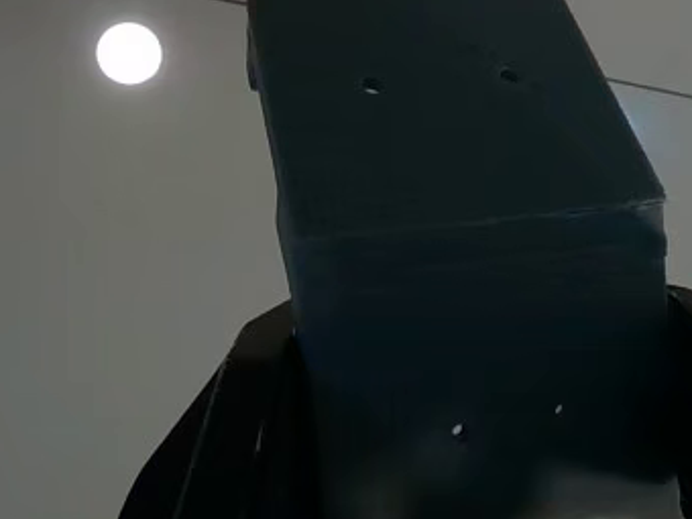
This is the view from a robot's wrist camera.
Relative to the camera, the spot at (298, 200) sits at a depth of 84 millimeters.
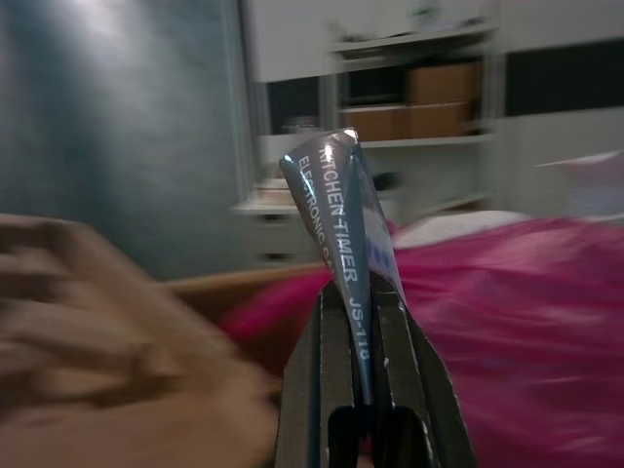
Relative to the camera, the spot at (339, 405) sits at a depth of 66 millimeters.
